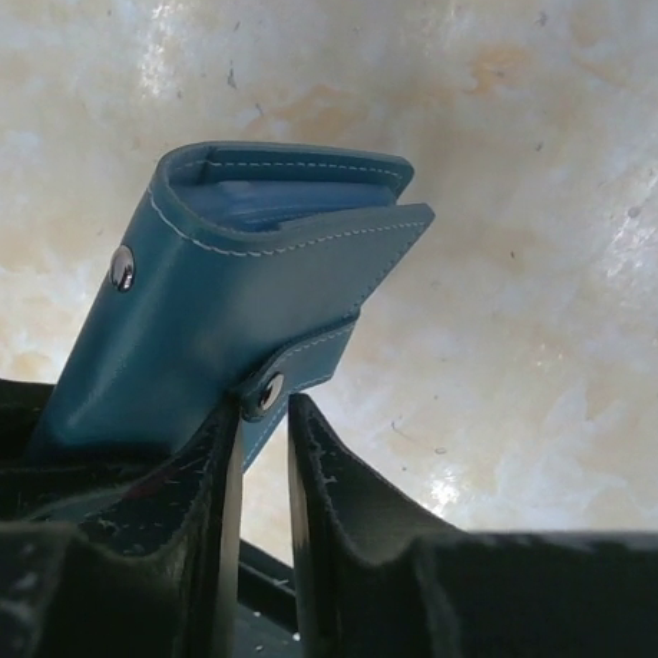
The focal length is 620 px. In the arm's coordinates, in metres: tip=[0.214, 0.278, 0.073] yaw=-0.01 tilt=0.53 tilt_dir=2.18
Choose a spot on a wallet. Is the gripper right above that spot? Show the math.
Wallet: at (273, 231)
Going straight down, the gripper lands at: (333, 304)
Gap right in the picture ≈ 0.012 m (measured parallel to the ground, though from here the point appears left of the landing spot)
Gap up in the picture ≈ 0.054 m
Picture right, in the arm's axes = (cos(yaw), sin(yaw)) = (cos(-0.01), sin(-0.01)) = (1.000, -0.010)
Picture up, in the arm's axes = (-sin(yaw), cos(yaw)) = (0.010, 1.000)
Move = gap right × picture right + gap up × picture up = 0.012 × (1.000, -0.010) + 0.054 × (0.010, 1.000) = (0.013, 0.054) m
Goal = tip + move = (0.214, 0.278) + (0.013, 0.054) = (0.227, 0.332) m
Length of the move = √(0.013² + 0.054²) = 0.056 m
Lined up (within 0.02 m)? 0.056 ≥ 0.02, so no
